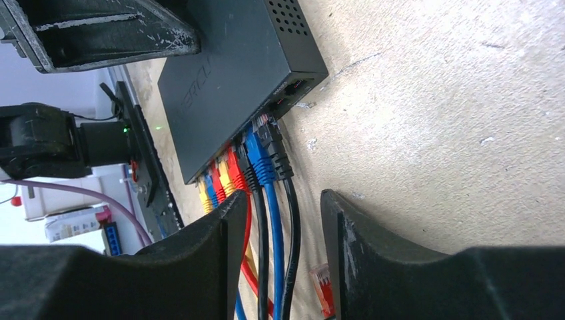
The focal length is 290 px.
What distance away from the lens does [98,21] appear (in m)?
0.15

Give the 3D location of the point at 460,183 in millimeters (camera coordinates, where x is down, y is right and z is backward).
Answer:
(7, 61, -101)

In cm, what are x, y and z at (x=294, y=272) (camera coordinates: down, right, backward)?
(5.9, 0.4, -15.9)

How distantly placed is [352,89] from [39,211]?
844 millimetres

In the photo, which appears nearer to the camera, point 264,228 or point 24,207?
point 264,228

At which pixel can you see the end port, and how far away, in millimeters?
[294,88], 145 millimeters

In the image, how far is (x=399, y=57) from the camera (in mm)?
112

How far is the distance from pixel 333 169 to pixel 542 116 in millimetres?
83

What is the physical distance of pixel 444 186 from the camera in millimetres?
106

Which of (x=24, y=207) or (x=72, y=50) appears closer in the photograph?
(x=72, y=50)

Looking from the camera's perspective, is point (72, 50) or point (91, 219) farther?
point (91, 219)

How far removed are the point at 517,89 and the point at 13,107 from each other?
0.46 meters

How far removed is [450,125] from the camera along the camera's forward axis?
10.1 cm

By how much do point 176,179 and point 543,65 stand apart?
32.7cm

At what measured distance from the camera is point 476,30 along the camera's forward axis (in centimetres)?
9.1

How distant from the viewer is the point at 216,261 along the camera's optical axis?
81mm

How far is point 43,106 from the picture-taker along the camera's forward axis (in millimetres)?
345

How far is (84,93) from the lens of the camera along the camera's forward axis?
25.91 inches

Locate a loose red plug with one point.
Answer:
(323, 283)
